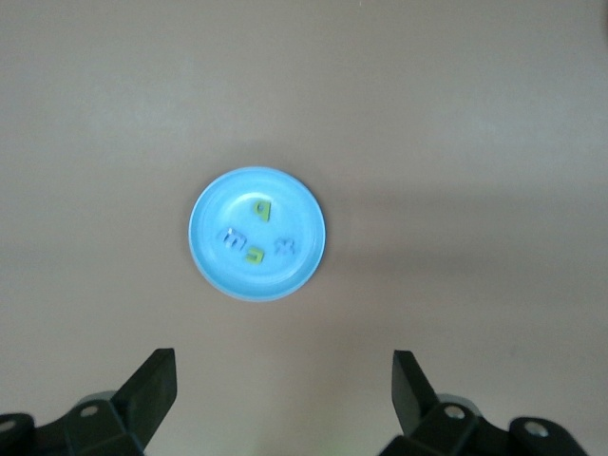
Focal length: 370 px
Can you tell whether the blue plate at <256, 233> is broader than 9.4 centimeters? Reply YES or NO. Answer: YES
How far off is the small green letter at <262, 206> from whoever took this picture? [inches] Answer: around 21.7 inches
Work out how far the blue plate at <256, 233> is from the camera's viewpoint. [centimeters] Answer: around 55.9 centimeters
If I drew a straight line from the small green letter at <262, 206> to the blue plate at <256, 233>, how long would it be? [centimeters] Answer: around 4.2 centimeters
